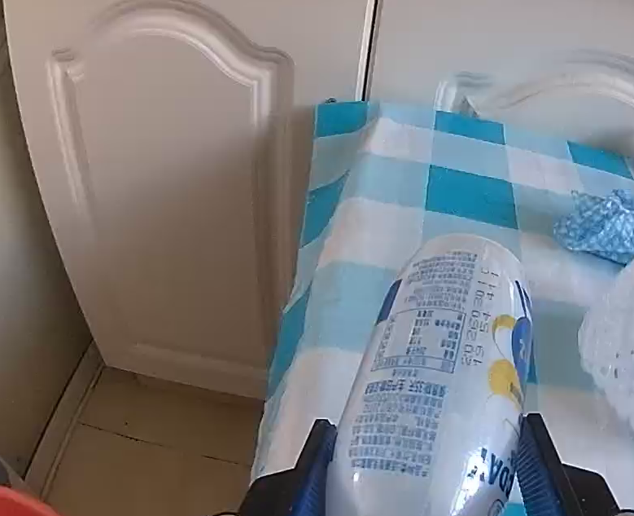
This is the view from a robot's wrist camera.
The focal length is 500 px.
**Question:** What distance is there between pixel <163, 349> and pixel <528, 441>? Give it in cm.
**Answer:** 68.6

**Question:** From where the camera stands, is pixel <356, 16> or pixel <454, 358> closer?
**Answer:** pixel <454, 358>

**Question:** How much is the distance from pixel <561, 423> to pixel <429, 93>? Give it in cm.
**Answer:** 30.3

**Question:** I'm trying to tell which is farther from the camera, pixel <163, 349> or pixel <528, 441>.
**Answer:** pixel <163, 349>

